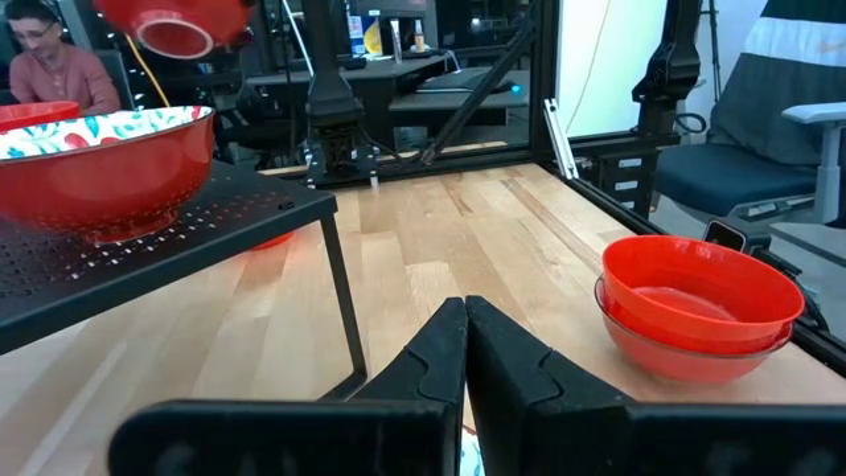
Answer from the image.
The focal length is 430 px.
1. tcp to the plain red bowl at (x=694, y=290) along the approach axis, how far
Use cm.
about 20.8 cm
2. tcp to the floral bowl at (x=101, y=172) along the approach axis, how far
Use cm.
about 9.1 cm
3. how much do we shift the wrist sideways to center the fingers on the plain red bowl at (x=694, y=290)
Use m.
right by 0.201 m
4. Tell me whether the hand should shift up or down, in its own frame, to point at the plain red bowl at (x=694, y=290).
down
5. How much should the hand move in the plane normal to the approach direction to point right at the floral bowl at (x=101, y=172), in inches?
left by 6.1 in, then up by 0.8 in
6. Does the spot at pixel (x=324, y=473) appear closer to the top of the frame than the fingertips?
no
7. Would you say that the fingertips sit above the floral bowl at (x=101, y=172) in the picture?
no
